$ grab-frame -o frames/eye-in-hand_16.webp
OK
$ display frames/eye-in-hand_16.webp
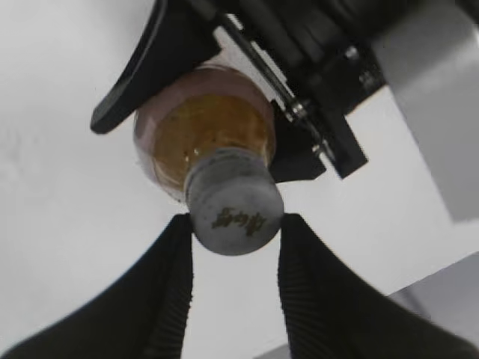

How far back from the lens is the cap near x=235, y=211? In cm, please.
10.7 cm from the camera.
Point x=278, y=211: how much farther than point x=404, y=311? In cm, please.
Roughly 4.1 cm farther from the camera.
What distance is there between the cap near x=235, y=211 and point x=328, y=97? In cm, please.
They're about 5.5 cm apart.
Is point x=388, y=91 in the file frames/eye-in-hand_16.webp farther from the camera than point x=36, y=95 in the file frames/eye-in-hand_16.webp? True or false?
True.
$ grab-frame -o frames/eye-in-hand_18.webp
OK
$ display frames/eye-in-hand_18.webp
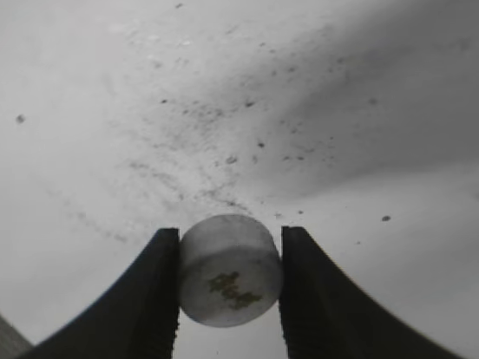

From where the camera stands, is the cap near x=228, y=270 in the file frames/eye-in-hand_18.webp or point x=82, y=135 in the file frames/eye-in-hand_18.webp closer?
The cap near x=228, y=270 in the file frames/eye-in-hand_18.webp is closer to the camera.
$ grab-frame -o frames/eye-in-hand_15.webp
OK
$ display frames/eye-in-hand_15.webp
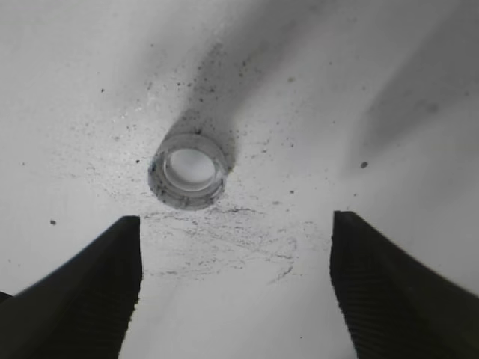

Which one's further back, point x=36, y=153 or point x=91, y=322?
Point x=36, y=153, by depth.
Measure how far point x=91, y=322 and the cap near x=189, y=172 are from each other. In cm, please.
Around 7.3 cm, point to point.
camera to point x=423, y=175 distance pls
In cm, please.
Estimated at 14.0 cm.
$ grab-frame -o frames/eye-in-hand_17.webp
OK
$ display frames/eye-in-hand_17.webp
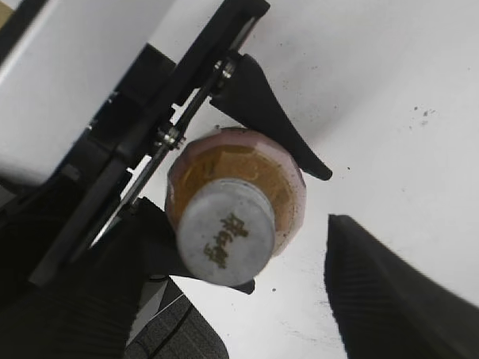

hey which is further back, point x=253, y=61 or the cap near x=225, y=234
Point x=253, y=61 is more distant.
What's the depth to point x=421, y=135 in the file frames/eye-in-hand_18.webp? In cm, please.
The depth is 13.4 cm.
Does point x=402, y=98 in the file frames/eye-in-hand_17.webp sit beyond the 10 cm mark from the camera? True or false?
True.
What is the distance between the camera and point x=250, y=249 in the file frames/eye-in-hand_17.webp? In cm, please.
It's about 10.9 cm away.
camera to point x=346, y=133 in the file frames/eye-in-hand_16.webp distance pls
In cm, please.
17.1 cm from the camera.
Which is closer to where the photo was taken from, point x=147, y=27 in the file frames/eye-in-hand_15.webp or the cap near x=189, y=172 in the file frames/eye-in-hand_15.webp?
The nearer one is point x=147, y=27 in the file frames/eye-in-hand_15.webp.
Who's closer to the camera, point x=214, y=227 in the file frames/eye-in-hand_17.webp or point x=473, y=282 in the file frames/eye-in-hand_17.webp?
Closer: point x=214, y=227 in the file frames/eye-in-hand_17.webp
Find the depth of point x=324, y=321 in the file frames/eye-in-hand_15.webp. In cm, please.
That's 19.1 cm.
